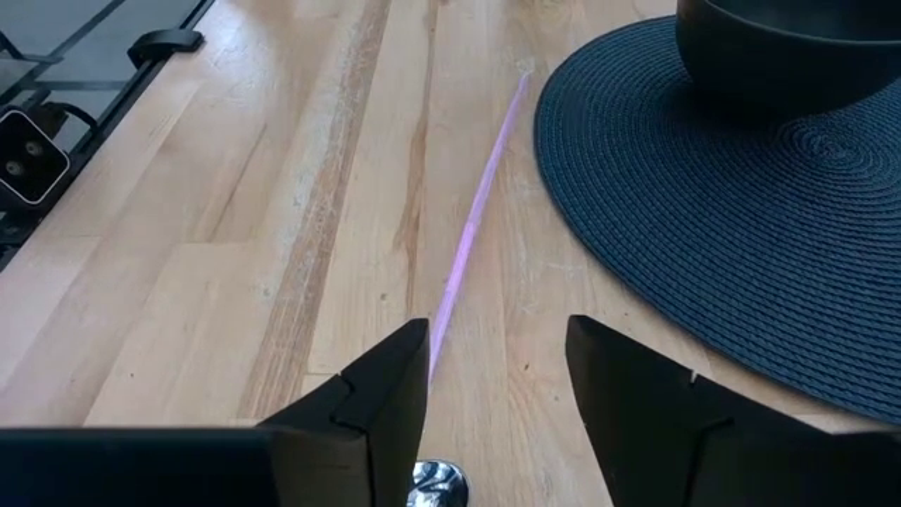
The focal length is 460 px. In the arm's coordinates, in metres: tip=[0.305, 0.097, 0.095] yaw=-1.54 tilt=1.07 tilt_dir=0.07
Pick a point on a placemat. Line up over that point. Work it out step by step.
Placemat: pixel (732, 241)
Where the gripper would land: (494, 461)
Gap right in the image ≈ 0.139 m
Gap up in the image ≈ 0.112 m
Image right, in the arm's axes = (cos(yaw), sin(yaw)) = (cos(-1.54), sin(-1.54)) = (0.031, -1.000)
Image up, in the arm's axes = (-sin(yaw), cos(yaw)) = (1.000, 0.031)
Move = gap right · image right + gap up · image up = 0.139 · (0.031, -1.000) + 0.112 · (1.000, 0.031) = (0.116, -0.136) m
New position = tip + move = (0.305, 0.097) + (0.116, -0.136) = (0.421, -0.039) m
Distance to move = √(0.116² + (-0.136)²) = 0.179 m
Lined up before moving (within 0.02 m)? 0.179 ≥ 0.02, so no
